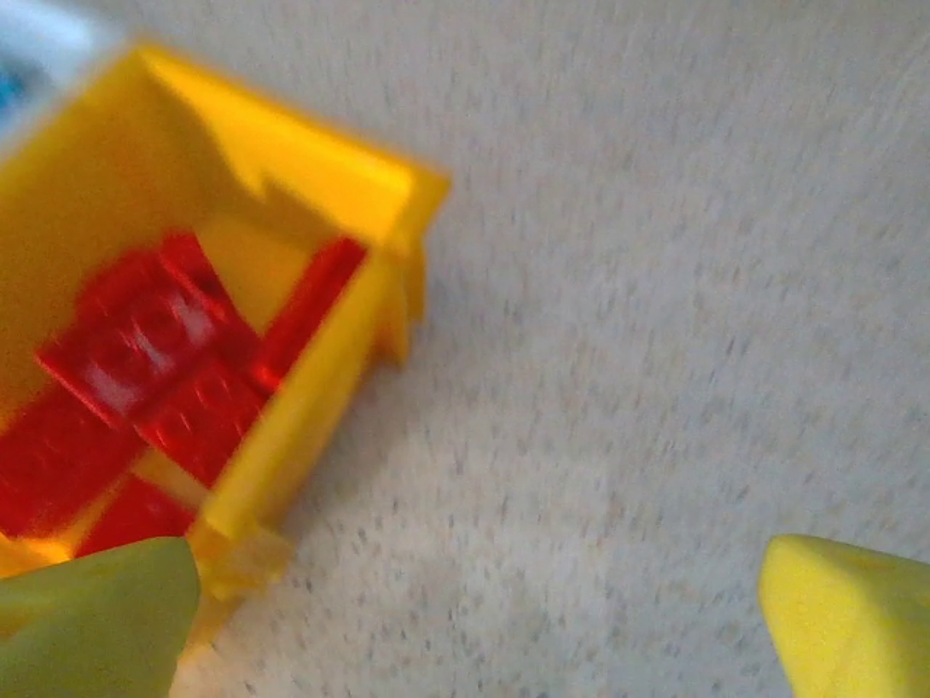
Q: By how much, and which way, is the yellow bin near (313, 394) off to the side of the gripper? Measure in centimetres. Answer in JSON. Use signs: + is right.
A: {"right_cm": -4.1}
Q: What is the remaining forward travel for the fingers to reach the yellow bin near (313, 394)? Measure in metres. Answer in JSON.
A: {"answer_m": 0.058}
